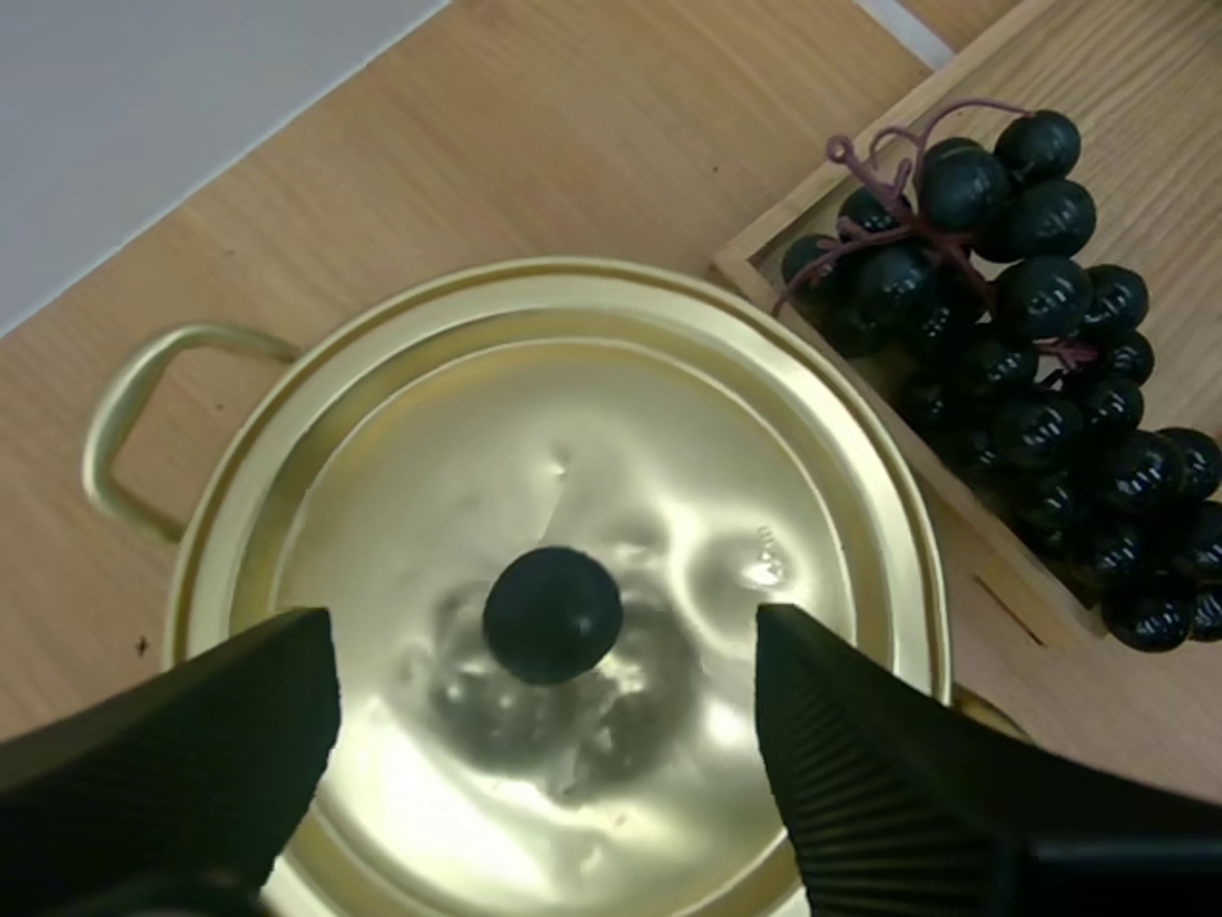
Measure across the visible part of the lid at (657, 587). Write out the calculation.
Physical span ≈ 16.9 cm
Edge pixels: (172, 587), (942, 587)
Span in pixels = 942 − 172 = 770 px
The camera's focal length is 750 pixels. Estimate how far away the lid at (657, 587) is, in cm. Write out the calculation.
Distance = focal length × physical span / span in pixels = 750 × 16.9 / 770 = 16.5 cm
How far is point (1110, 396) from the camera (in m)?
0.197
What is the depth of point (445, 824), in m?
0.156
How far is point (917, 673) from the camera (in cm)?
16.0
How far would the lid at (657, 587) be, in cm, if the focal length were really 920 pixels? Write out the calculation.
Distance = focal length × physical span / span in pixels = 920 × 16.9 / 770 = 20.2 cm
